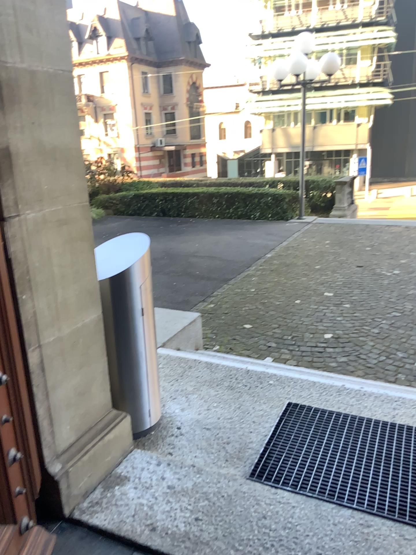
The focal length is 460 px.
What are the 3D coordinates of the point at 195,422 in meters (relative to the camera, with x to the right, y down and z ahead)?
(-0.07, 0.85, 2.59)

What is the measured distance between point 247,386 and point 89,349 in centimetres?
122

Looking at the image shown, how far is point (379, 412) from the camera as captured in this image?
2.61 m

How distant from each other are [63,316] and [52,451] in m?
0.55

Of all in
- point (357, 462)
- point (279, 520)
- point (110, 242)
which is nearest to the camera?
point (279, 520)

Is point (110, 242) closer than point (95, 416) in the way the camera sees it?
No

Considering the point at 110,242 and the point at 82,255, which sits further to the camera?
the point at 110,242

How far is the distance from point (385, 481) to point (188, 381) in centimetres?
136

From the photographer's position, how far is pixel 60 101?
1815 millimetres

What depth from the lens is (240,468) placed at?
2.19m

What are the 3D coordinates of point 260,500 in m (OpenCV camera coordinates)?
(0.23, 0.99, 1.98)

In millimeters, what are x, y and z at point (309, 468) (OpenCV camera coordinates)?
(482, 923, 2154)

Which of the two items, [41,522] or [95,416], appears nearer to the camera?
[41,522]

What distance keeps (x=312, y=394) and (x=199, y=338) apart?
1.89 m

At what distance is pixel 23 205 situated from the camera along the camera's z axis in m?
1.67

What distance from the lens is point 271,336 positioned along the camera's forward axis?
4.74m

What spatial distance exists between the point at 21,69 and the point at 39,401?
4.07 feet

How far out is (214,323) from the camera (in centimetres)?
500

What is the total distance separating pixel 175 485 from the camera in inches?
82.3

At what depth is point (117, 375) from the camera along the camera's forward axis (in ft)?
7.69

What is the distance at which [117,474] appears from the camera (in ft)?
7.11

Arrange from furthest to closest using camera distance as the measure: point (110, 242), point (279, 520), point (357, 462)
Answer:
point (110, 242) → point (357, 462) → point (279, 520)

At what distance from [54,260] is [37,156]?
408 millimetres
